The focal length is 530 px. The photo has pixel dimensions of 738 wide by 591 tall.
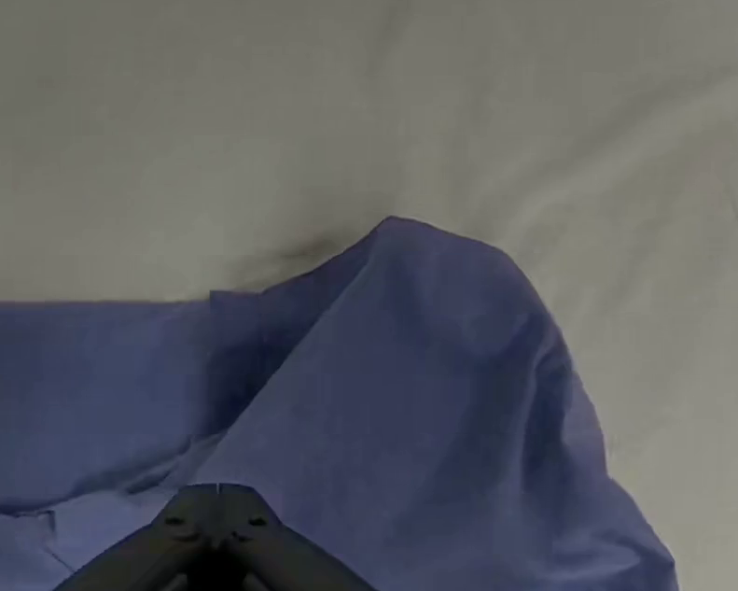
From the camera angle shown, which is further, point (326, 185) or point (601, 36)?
point (601, 36)

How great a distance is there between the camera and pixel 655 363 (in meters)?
0.23

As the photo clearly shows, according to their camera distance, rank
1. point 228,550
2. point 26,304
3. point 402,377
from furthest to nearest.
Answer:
point 26,304, point 402,377, point 228,550

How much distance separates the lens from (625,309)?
0.24 metres

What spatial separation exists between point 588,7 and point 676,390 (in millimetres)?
251

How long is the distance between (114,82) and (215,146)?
0.283 feet

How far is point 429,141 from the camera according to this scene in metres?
0.27

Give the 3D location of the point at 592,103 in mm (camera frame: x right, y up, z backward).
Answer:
(136, 106, -285)

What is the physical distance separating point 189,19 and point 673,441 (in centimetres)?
35.5

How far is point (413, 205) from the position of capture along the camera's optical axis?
24.9 cm

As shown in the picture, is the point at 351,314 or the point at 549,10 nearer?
the point at 351,314

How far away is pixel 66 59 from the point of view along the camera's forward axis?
0.28m

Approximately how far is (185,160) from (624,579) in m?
0.27

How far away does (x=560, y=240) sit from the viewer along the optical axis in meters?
0.25

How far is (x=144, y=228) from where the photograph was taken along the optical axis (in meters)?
0.24

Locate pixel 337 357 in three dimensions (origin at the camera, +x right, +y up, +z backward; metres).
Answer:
(-0.010, -0.019, -0.166)

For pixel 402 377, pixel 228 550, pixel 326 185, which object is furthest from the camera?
pixel 326 185

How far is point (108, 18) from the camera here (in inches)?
11.46

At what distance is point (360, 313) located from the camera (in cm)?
17.1

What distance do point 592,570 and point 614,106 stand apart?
0.24 metres

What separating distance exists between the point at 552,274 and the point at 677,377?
0.08 m

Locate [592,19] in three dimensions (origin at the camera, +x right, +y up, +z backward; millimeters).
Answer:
(162, 178, -314)

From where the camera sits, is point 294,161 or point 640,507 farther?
point 294,161
